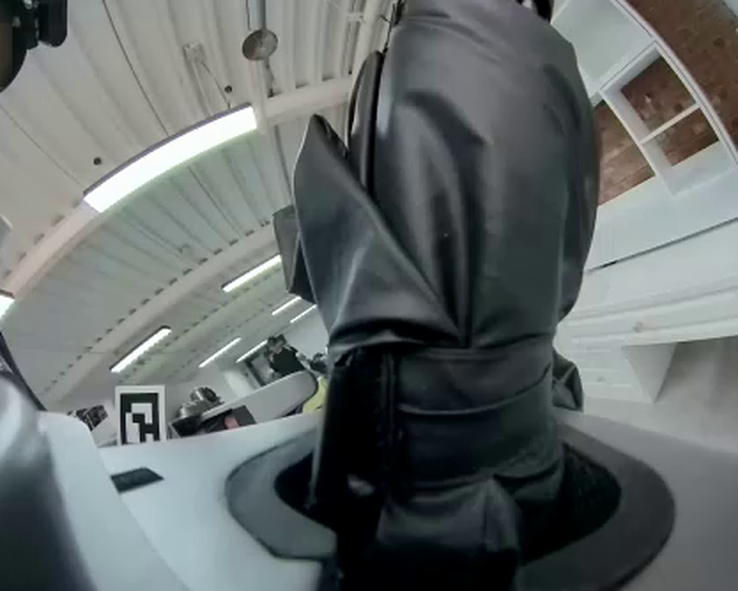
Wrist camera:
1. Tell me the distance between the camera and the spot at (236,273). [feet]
~13.1ft.
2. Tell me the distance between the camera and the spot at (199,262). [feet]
~11.5ft.
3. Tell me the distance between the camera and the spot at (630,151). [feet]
~2.4ft.
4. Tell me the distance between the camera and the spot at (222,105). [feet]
~5.7ft.
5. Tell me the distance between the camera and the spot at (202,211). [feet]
~8.8ft.
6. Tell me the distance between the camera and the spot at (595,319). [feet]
~1.8ft.
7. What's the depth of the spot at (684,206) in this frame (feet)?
~1.4ft.
